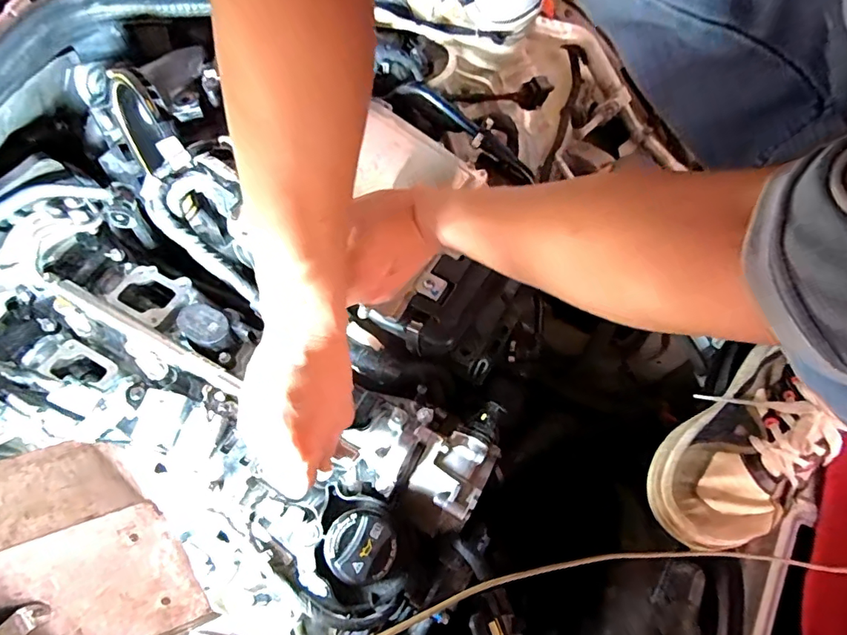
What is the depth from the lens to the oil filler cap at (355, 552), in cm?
37.1
